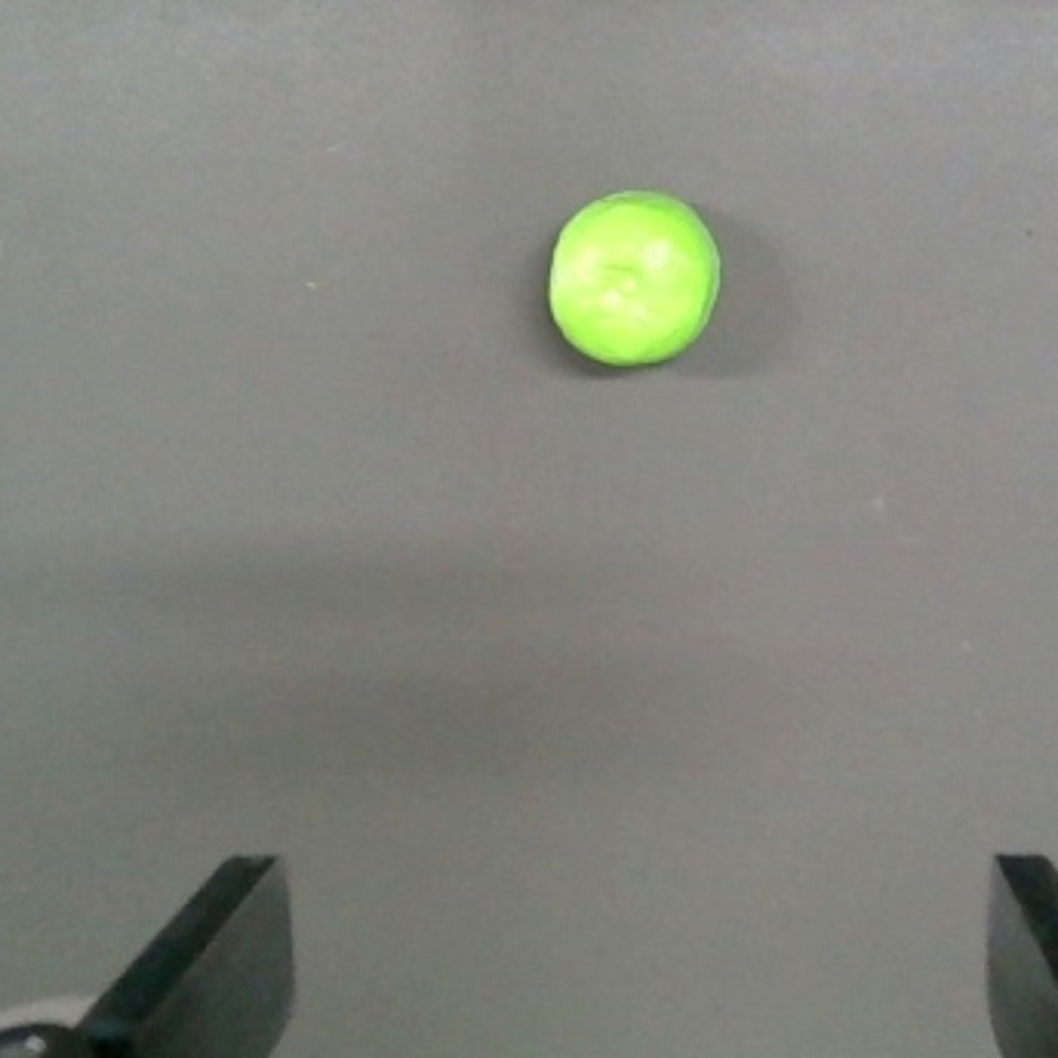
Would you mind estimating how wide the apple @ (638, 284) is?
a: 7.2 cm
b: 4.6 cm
a
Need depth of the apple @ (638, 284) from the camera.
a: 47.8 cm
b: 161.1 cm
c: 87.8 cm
a
